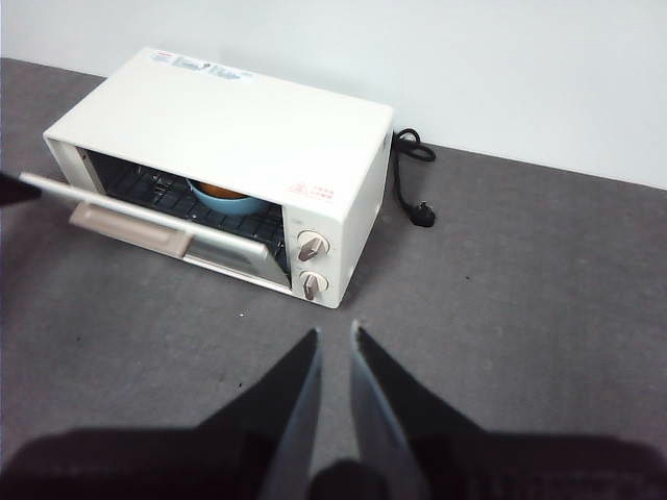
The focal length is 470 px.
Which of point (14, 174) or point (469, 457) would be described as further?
point (14, 174)

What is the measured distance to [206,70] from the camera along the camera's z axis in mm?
620

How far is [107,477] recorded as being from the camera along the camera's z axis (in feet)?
0.169

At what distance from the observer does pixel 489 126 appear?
82.1 centimetres

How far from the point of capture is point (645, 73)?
2.251 ft

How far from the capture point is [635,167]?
0.809 metres

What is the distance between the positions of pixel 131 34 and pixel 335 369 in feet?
2.330

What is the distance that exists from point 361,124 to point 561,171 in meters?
0.465

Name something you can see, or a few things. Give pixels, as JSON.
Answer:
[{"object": "potato", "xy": [217, 190]}]

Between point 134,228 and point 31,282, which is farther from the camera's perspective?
point 31,282

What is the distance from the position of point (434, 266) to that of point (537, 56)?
351 mm

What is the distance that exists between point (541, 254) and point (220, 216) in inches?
18.73

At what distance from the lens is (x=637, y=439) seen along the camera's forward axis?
0.548 meters

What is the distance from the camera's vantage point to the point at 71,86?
0.920 metres

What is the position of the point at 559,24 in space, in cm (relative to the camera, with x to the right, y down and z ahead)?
(30.6, -31.7, 66.6)

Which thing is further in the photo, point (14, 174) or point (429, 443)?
point (14, 174)

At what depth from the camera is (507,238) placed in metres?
0.736

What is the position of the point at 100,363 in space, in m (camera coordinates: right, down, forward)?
(-0.292, 0.139, 0.571)
